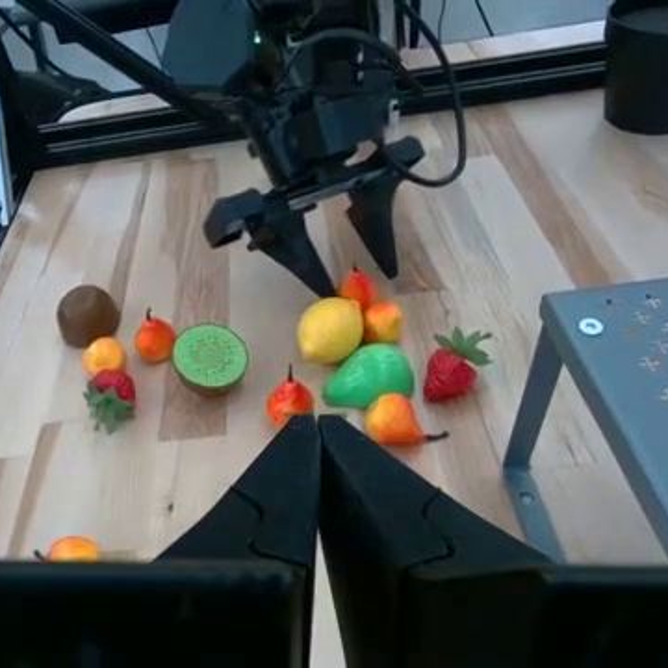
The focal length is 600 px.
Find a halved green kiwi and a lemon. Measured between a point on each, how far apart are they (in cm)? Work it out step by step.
Halved green kiwi: at (208, 349), depth: about 41.0 cm
Lemon: at (331, 318), depth: about 41.0 cm
Difference across the image: about 8.6 cm
Depth difference = 41.0 - 41.0 = 0.0 cm
Total distance = sqrt(difference across the image^2 + depth difference^2) = sqrt(8.6^2 + 0.0^2) = 8.6 cm
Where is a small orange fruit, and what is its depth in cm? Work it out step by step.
Location: (104, 359)
Edge pixels: (82, 360), (125, 351)
Apparent span = sqrt((125 - 82)^2 + (360 - 351)^2) = 44 px
Actual span: about 3.2 cm
Depth = focal length * actual span / apparent span = 600 * 3.2 / 44 = 43.6 cm
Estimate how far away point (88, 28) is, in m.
0.598
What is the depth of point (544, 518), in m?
0.327
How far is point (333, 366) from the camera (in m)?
0.428
